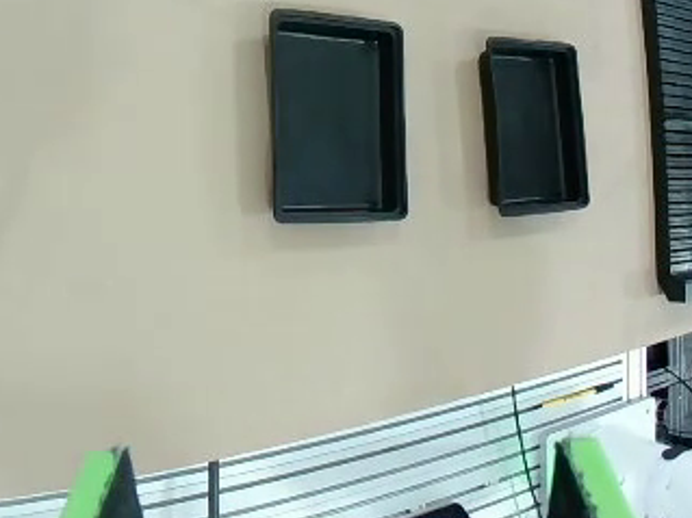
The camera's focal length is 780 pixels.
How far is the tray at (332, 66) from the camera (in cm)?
75.6
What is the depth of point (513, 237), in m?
0.844
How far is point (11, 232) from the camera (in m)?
0.579
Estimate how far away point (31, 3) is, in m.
0.584
